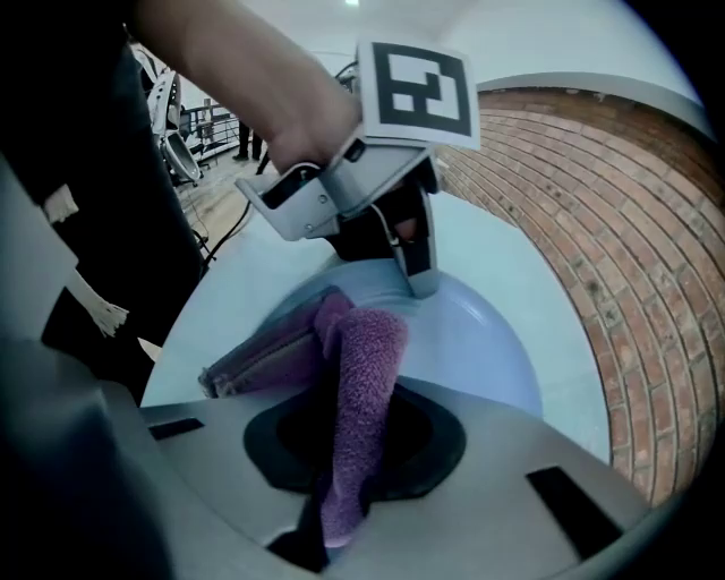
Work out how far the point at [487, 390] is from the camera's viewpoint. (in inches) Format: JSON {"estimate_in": 4.9}
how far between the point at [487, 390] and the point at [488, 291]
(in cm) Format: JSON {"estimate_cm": 15.3}
